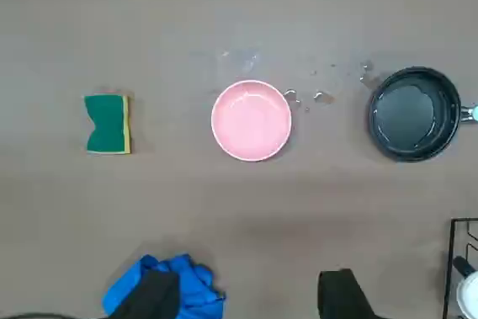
Looking at the sponge at (108, 124), how wide is it? Report lengths in cm. A rough figure will do.
6 centimeters.
What's the physical length of the sponge at (108, 124)? Report lengths in cm. A rough figure will do.
11 centimeters.
Need depth of the sponge at (108, 124) from the camera. Report lengths in cm. A rough figure will do.
59 centimeters.
